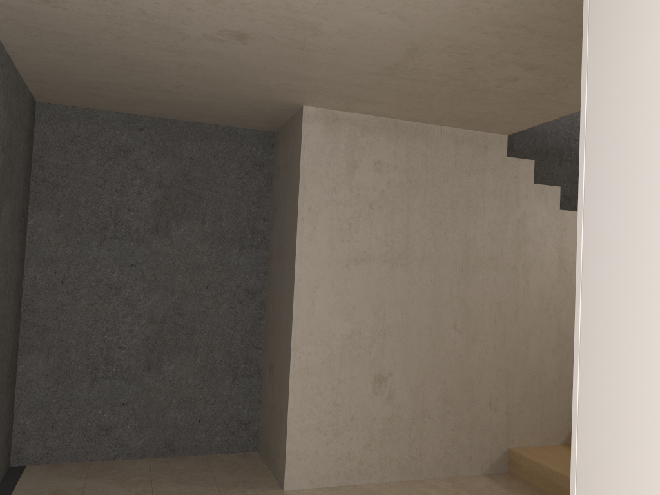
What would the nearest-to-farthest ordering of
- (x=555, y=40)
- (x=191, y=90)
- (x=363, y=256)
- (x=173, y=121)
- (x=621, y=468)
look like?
1. (x=621, y=468)
2. (x=555, y=40)
3. (x=191, y=90)
4. (x=363, y=256)
5. (x=173, y=121)

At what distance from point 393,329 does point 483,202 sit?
116 cm

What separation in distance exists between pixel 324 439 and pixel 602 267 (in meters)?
2.73

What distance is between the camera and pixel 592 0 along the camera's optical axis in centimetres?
151

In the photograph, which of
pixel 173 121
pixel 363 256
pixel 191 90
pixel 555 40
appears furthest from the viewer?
pixel 173 121

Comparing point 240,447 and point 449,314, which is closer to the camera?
point 449,314

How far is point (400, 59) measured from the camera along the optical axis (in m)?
2.89

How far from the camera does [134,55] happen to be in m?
3.01

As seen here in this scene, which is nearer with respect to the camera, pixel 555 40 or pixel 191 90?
pixel 555 40

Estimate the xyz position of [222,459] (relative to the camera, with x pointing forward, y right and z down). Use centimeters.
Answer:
(419, -79, 156)

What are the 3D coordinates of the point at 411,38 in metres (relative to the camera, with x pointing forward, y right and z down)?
(2.63, 0.38, -0.96)

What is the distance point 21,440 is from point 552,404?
3.82 metres

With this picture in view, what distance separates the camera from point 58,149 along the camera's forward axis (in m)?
4.01

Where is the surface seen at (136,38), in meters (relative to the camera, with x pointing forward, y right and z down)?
(2.78, -0.94, -1.02)

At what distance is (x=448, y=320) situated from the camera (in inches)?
161

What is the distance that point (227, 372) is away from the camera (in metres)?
4.35

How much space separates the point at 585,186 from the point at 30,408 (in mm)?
3850

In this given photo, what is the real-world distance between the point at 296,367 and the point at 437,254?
4.19 ft

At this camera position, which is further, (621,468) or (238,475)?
(238,475)

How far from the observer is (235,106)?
387cm

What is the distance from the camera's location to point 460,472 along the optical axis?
4.08m

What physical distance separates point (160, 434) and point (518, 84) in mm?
3379

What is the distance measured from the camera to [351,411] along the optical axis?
3822 mm
